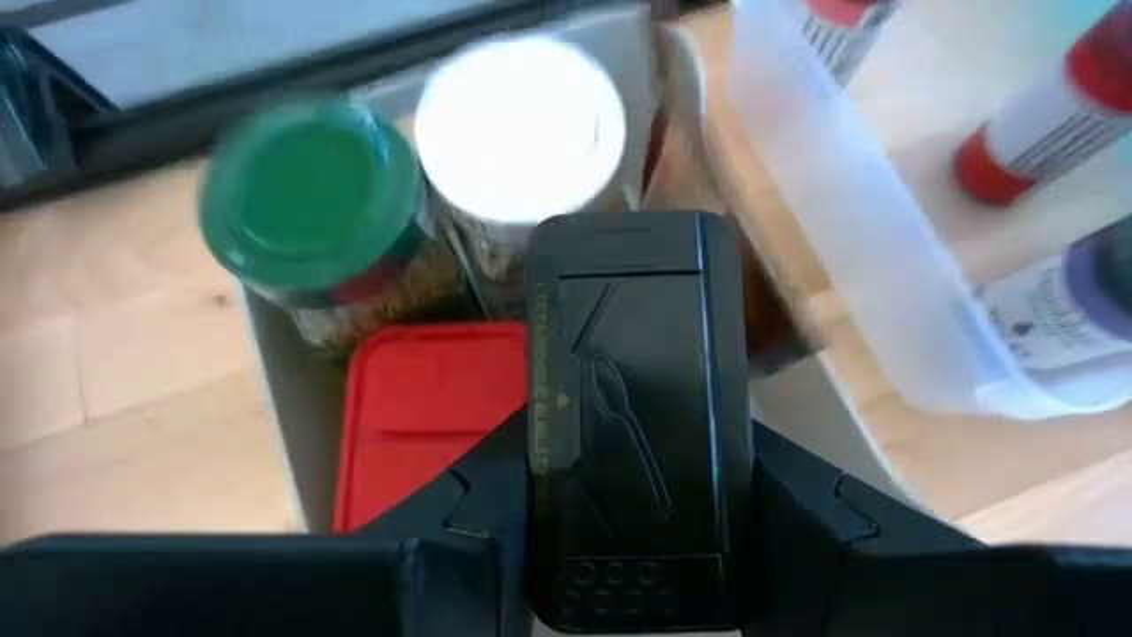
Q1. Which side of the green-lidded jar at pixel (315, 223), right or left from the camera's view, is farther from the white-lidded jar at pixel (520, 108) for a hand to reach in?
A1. left

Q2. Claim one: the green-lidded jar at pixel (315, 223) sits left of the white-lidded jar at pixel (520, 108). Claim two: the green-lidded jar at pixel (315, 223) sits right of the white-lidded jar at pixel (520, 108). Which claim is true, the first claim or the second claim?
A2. the first claim

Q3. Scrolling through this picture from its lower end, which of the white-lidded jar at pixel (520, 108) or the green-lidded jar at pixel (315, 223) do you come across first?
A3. the green-lidded jar

